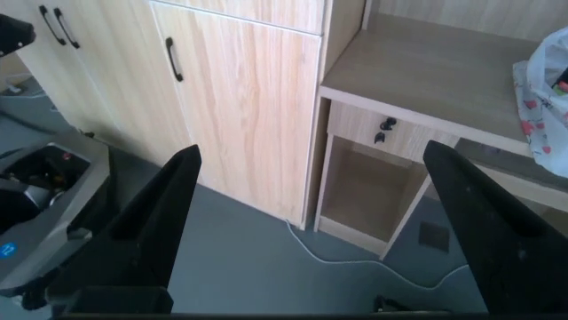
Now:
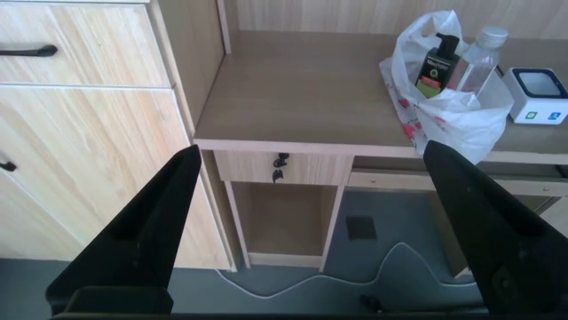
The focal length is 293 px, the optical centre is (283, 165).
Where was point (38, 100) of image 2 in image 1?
[221, 27]
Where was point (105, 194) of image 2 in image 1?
[232, 119]
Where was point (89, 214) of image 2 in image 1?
[213, 135]
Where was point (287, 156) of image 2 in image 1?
[395, 122]
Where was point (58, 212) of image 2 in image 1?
[192, 126]
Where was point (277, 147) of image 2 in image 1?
[389, 109]
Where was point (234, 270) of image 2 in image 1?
[302, 228]
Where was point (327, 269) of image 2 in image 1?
[386, 260]
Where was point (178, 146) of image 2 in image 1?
[306, 89]
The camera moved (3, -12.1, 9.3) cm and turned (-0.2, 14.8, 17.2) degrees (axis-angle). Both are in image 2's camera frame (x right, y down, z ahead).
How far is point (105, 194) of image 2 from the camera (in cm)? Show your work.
Same point in image 1: (232, 119)
Lens distortion: small
Without the rotation = (232, 119) rotated by (0.2, -14.8, -17.2) degrees = (136, 144)
Parallax in y = 144 - 194 = -50 px
Pixels from centre = 144 - 165 = -21 px
Depth = (focal length * move down - pixels from centre * move ahead) / parallax = (293 * (-12.1) - (-21) * 9.3) / (-50) = (-3545.3 - (-195.3)) / (-50) = -3350 / (-50) = 67.0 cm
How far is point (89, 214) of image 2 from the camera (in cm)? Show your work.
Same point in image 1: (213, 135)
Lens distortion: small
Without the rotation = (213, 135) rotated by (0.2, -14.8, -17.2) degrees = (120, 167)
Parallax in y = 167 - 214 = -47 px
Pixels from centre = 167 - 165 = 2 px
Depth = (focal length * move down - pixels from centre * move ahead) / parallax = (293 * (-12.1) - 2 * 9.3) / (-47) = (-3545.3 - 18.6) / (-47) = -3563.9 / (-47) = 75.8 cm
